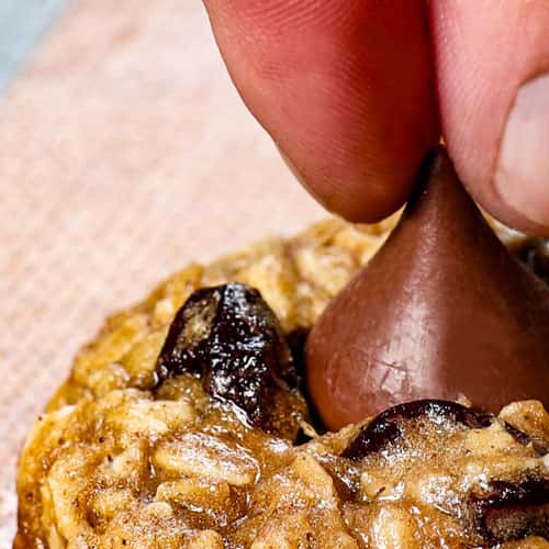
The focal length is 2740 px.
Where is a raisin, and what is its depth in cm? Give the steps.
Position in the image: (407, 416)
Edges: (342, 454), (490, 413)
Size in the image = √((490 - 342)² + (454 - 413)²) = 154 px
Physical size ≈ 1.2 cm
Distance from the camera = focal length · physical size / size in the image = 2740 · 1.2 / 154 = 21.4 cm
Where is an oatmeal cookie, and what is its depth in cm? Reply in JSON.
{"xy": [457, 529], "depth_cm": 20.4}
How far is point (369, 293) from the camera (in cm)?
21.6
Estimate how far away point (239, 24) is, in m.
0.192
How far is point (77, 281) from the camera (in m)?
0.277
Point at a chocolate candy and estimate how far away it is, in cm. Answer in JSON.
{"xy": [445, 321], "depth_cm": 21.2}
